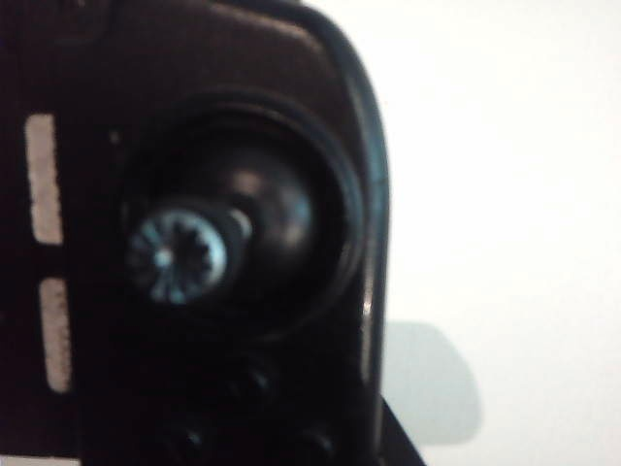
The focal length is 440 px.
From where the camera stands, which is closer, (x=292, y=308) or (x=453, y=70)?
(x=292, y=308)

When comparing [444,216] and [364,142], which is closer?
[364,142]

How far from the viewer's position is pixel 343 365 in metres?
0.063

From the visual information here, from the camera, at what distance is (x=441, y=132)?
0.101 meters

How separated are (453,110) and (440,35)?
1.6cm

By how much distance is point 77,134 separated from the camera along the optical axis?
68mm

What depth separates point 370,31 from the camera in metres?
0.096

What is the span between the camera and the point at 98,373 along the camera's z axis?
71mm

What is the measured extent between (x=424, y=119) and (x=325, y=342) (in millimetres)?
60

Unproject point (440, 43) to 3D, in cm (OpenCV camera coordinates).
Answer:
(2.7, -4.1, 9.6)

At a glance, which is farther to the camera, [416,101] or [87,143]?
[416,101]

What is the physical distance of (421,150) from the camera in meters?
0.102

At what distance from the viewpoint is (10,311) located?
7.4cm

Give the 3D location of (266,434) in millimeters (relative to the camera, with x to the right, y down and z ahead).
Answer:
(-7, 30, 65)

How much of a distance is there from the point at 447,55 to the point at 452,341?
0.227 ft

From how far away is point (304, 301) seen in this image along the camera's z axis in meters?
0.061

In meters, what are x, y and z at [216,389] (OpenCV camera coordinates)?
(-0.014, 0.023, 0.064)

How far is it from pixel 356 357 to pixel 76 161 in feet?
0.169

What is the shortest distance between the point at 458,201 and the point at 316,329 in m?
0.060

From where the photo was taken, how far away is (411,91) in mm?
98
